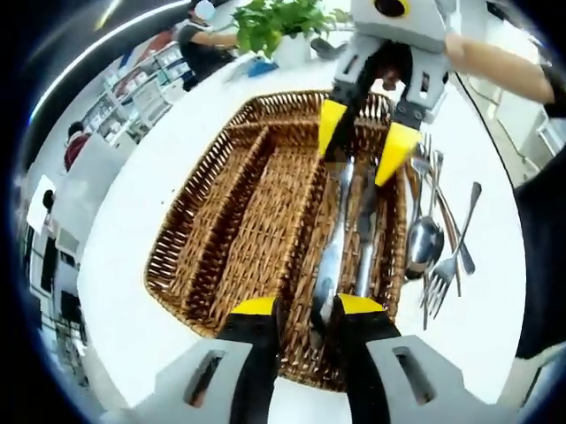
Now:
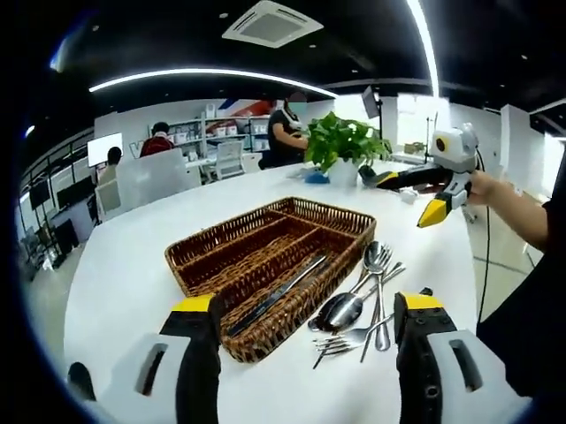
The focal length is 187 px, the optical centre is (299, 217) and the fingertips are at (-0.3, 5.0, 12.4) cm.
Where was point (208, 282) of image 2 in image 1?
[223, 287]
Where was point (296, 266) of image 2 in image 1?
[326, 194]
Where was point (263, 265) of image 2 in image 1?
[297, 229]
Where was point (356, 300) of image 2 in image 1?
[424, 222]
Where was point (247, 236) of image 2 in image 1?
[233, 185]
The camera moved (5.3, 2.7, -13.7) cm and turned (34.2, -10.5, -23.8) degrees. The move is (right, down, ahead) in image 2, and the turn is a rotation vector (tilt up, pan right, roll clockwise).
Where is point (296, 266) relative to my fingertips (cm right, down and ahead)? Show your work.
In image 1: (326, 194)
Lens distortion: small
With the camera's turn undone = (326, 194) rotated by (-34.2, 10.5, 23.8) degrees = (351, 337)
Parallax in y = 337 − 266 = 71 px
Pixels from centre = 337 − 217 = 120 px
Depth = (focal length × move down − pixels from centre × move ahead) / parallax = (187 × 2.7 − 120 × (-13.7)) / 71 = (504.9 − (-1644)) / 71 = 2148.9 / 71 = 30.3 cm
Right of the camera ≈ -0.5 cm
Down from the camera ≈ 8.2 cm
Offset = (right, down, depth) − fingertips = (-0.5, 8.2, 30.3) − (-0.3, 5.0, 12.4) = (-0.2, 3.2, 17.9) cm
Is that point where the fingertips would close? no
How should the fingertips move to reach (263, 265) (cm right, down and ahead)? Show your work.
In image 1: (297, 229)
Lens distortion: small
With the camera's turn undone = (297, 229) rotated by (-34.2, 10.5, 23.8) degrees = (302, 366)
Parallax in y = 366 − 265 = 101 px
Pixels from centre = 366 − 217 = 149 px
Depth = (focal length × move down − pixels from centre × move ahead) / parallax = (187 × 2.7 − 149 × (-13.7)) / 101 = (504.9 − (-2041.3)) / 101 = 2546.2 / 101 = 25.2 cm
Right of the camera ≈ -5.1 cm
Down from the camera ≈ 6.7 cm
Offset = (right, down, depth) − fingertips = (-5.1, 6.7, 25.2) − (-0.3, 5.0, 12.4) = (-4.8, 1.7, 12.8) cm
Is that point where the fingertips would close? no
